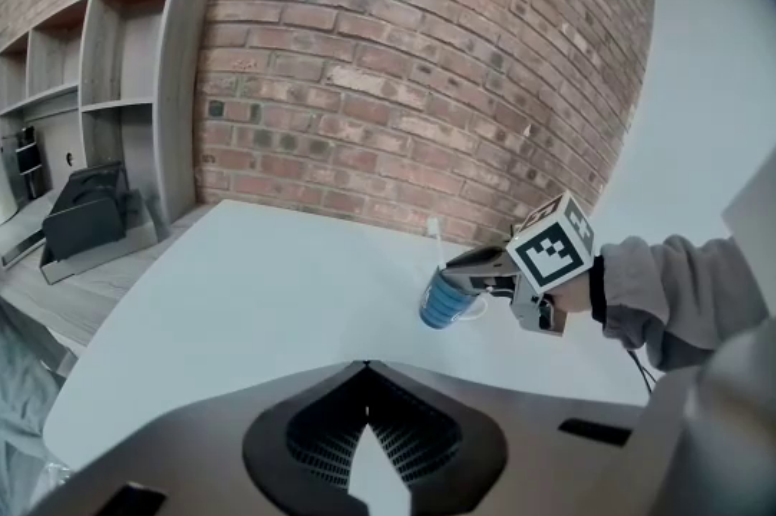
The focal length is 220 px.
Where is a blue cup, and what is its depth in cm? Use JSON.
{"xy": [445, 304], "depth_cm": 29.8}
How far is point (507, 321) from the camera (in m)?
0.406
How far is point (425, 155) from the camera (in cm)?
49.8
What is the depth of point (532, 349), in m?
0.356
